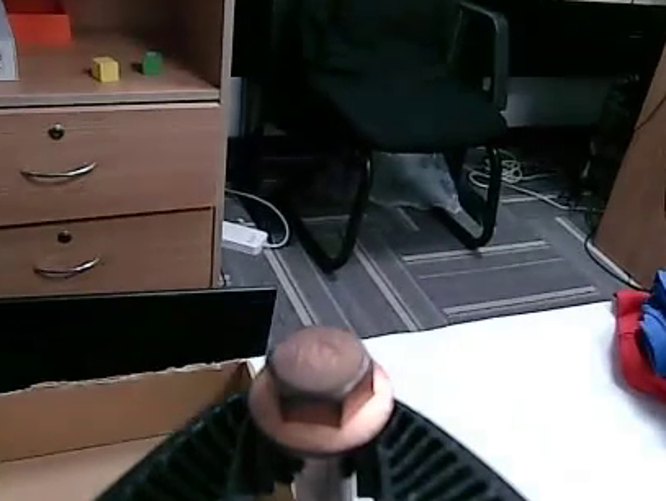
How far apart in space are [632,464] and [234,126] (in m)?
1.965

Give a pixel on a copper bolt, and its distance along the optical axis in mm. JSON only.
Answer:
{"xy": [318, 388], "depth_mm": 112}

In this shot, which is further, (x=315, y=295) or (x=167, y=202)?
(x=315, y=295)

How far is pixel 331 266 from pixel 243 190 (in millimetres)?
460

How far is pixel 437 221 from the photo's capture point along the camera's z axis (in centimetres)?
222.2

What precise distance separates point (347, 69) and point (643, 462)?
1.624m

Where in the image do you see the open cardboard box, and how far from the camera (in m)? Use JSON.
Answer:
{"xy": [10, 454], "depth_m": 0.426}

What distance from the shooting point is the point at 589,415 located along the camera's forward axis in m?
0.518

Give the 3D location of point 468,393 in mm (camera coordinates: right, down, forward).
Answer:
(97, 102, 521)

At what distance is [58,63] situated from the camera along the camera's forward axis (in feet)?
4.091

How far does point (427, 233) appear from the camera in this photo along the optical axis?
215.9 centimetres

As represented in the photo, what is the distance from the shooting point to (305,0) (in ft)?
6.163

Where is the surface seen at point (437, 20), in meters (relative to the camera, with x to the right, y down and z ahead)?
(0.288, -0.630, 2.041)

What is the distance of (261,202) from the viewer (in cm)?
216.3

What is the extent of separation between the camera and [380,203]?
2269 mm

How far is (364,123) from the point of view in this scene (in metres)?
1.763

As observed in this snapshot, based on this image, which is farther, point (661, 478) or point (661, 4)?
point (661, 4)

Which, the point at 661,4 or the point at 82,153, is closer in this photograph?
the point at 82,153

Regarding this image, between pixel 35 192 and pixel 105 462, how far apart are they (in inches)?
34.47
